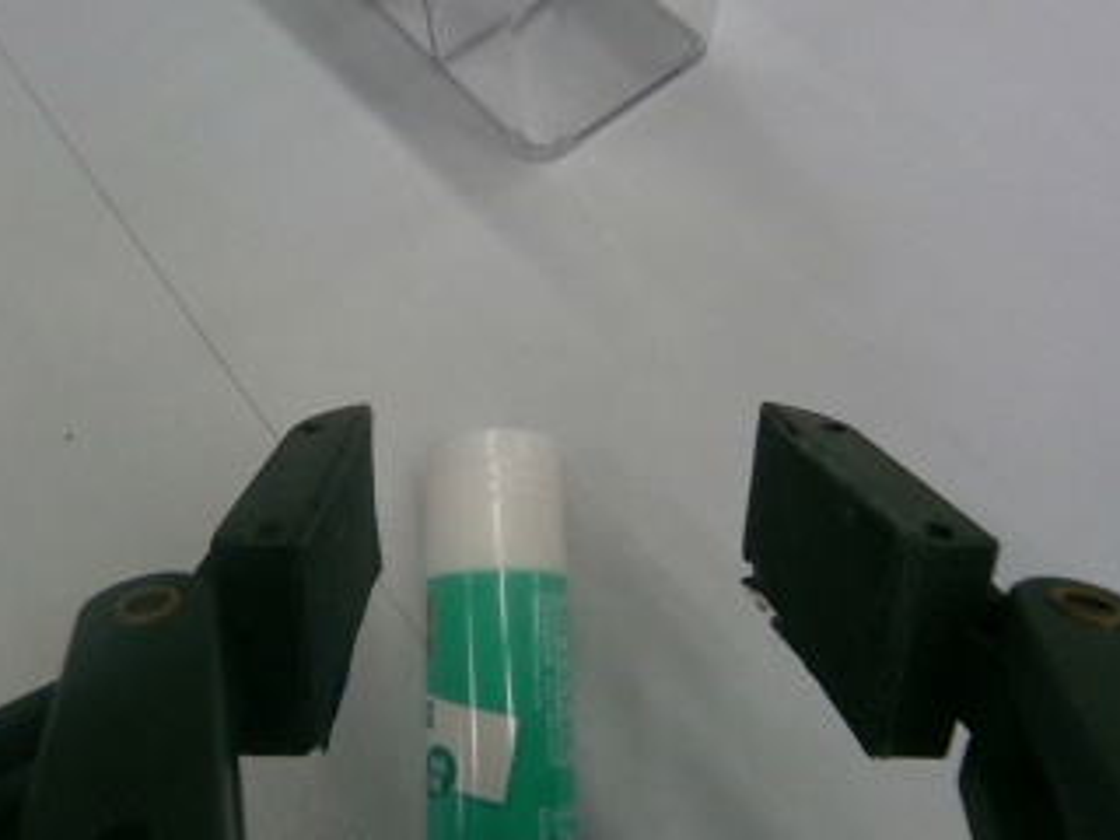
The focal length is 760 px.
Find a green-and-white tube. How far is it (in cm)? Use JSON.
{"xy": [498, 708], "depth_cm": 11.9}
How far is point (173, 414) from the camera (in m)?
0.169
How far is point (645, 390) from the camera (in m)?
0.163
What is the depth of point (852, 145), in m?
0.182
